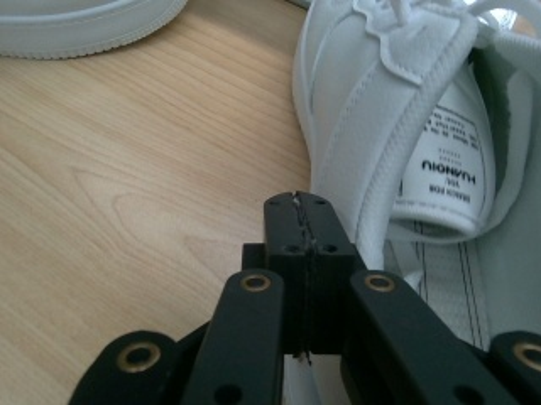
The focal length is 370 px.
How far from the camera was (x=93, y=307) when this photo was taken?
160 mm

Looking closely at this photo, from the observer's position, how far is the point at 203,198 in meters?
0.192

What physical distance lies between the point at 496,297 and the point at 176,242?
0.481 feet

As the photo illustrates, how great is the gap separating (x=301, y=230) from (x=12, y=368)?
0.138m

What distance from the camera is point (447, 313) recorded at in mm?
172

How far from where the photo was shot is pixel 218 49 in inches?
9.78

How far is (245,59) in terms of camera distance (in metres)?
0.246

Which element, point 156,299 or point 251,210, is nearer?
point 156,299

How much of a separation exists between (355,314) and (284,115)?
17.4 cm

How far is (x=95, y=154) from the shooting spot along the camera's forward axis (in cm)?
19.8

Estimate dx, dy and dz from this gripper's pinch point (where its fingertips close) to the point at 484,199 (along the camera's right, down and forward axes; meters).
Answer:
(0.076, -0.007, 0.030)

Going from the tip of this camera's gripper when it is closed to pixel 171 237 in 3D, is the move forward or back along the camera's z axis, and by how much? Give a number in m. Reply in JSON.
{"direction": "forward", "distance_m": 0.067}

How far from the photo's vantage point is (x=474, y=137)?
14.9 centimetres

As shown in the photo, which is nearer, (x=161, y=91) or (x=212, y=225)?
(x=212, y=225)

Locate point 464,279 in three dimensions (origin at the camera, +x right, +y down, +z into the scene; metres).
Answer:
(0.091, 0.036, 0.173)

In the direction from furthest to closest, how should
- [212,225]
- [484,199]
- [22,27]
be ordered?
1. [22,27]
2. [212,225]
3. [484,199]

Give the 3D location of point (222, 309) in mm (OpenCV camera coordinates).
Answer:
(-8, 19, 64)

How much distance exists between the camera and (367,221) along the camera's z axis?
4.08 inches

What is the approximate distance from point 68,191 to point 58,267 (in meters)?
0.041

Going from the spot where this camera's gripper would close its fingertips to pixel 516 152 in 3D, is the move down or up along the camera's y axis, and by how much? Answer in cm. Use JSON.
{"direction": "up", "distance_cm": 2.5}

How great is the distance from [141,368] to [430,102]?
0.304 feet

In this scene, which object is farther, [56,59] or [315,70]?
[56,59]

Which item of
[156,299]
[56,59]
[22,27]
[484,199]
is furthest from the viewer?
[56,59]

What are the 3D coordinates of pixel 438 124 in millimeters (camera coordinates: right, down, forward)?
(66, -31, 145)

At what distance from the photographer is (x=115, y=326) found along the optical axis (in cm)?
15.7

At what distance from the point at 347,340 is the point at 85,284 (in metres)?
0.134

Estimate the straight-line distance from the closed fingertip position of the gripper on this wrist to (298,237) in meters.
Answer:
0.026
